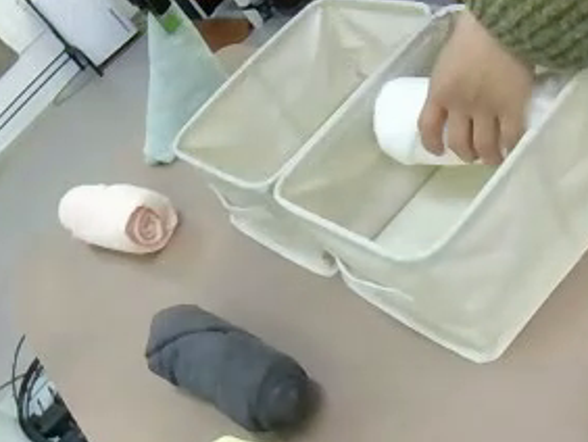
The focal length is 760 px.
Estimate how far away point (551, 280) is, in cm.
62.1
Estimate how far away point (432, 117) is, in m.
0.610
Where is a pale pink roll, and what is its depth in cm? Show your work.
Pixel: (111, 215)
Edges: (117, 186), (117, 251)
Apparent size = 251 - 186 = 65 px
Actual size: about 8.8 cm
Distance = focal length * actual size / apparent size = 760 * 8.8 / 65 = 102.9 cm
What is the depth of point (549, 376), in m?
0.584
